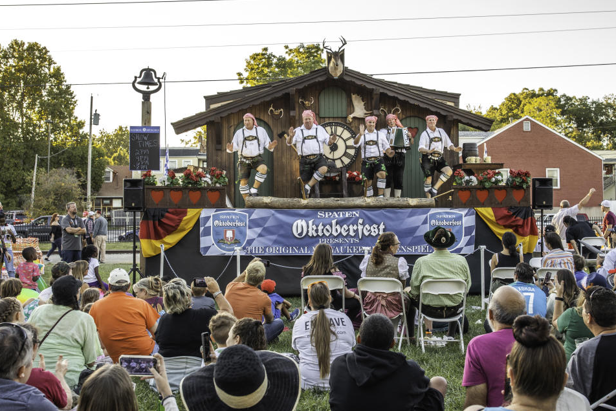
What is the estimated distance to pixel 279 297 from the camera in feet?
29.1

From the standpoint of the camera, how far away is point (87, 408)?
260cm

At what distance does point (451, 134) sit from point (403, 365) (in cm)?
1269

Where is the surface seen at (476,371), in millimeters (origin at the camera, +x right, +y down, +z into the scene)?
(1057, 1042, 3842)

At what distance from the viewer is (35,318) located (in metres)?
5.18

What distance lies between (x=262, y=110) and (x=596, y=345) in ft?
40.5

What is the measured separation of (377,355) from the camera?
152 inches

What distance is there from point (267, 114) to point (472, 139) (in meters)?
31.3

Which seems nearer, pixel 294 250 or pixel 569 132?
pixel 294 250

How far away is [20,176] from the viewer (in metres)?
44.4

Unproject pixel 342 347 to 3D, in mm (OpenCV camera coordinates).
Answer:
(316, 1290, 5635)

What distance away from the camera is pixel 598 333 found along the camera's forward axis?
415 centimetres

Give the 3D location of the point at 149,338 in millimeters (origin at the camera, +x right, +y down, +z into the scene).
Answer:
(-1506, 1272, 5986)

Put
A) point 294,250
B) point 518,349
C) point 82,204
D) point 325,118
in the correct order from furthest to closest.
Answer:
point 82,204
point 325,118
point 294,250
point 518,349

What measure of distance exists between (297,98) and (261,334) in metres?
12.1

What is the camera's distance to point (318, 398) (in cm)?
555

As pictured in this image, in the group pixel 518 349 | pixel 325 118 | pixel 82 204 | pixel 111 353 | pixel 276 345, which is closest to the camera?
pixel 518 349

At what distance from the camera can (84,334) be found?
16.9ft

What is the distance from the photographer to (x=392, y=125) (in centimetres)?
1401

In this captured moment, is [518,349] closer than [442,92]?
Yes

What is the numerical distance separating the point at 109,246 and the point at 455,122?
16.4 m

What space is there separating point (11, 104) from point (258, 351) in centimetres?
4910
